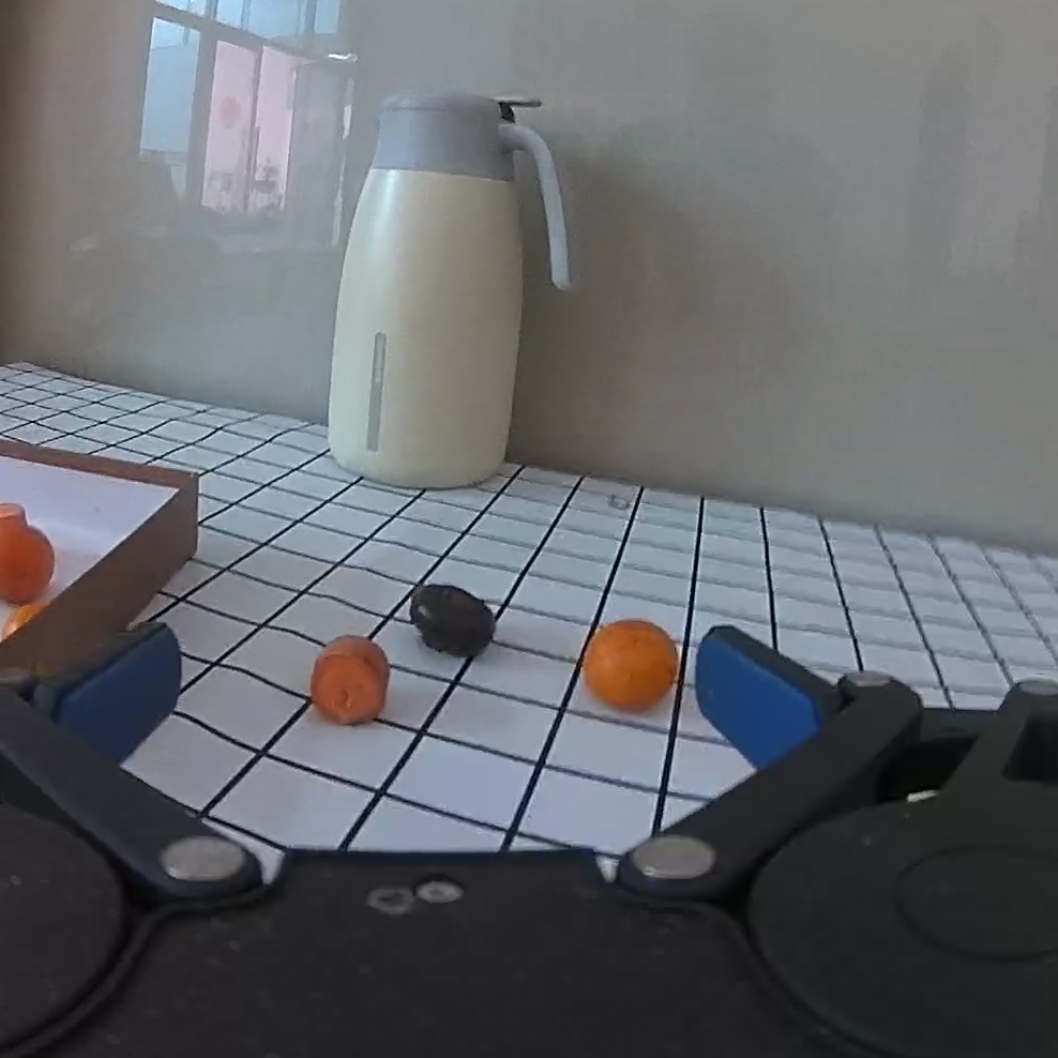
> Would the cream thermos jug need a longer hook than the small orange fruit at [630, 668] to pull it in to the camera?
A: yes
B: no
A
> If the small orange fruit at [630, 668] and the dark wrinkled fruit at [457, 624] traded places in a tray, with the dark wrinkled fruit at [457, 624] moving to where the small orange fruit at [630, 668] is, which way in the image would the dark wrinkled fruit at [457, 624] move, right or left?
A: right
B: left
A
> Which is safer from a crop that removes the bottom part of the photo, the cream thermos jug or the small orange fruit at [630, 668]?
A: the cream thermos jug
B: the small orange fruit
A
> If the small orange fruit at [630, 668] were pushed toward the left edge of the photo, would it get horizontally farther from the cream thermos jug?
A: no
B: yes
A
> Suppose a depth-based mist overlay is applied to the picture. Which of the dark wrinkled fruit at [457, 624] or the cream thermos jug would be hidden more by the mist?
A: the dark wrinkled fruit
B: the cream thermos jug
B
